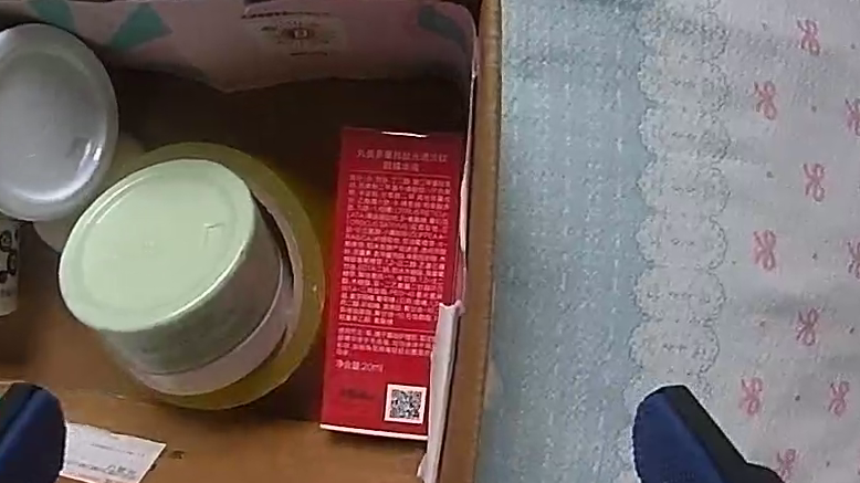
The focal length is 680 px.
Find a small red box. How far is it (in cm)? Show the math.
Location: (394, 261)
Endpoints: (383, 434), (402, 134)
Apparent span = √((402 − 383)² + (434 − 134)²) = 301 px
Actual span ≈ 10.0 cm
Depth = focal length × actual span ÷ apparent span = 680 × 10.0 ÷ 301 = 22.6 cm
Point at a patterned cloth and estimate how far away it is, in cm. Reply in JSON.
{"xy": [853, 156], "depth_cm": 22.6}
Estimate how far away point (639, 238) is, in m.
0.244
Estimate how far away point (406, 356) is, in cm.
21.7
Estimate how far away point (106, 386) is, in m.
0.270
